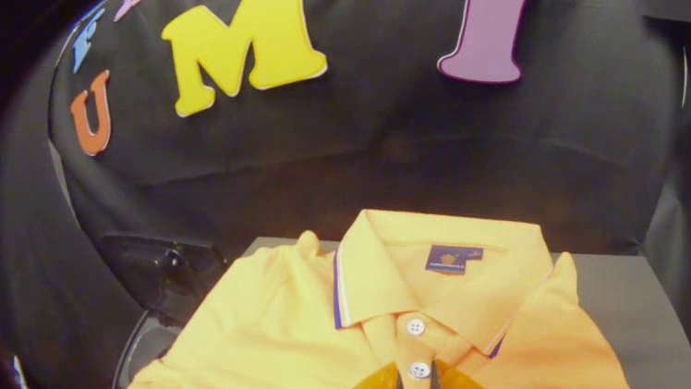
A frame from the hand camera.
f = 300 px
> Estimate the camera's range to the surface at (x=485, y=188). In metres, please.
Its depth is about 0.535 metres.
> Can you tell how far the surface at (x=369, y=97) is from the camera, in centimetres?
49.7 centimetres, roughly.
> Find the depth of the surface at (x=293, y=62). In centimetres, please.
Roughly 47.8 centimetres.
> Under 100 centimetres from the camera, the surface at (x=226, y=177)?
Yep
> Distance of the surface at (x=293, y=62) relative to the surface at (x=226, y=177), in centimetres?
I get 32.6 centimetres.
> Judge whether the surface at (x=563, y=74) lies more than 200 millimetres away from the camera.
Yep
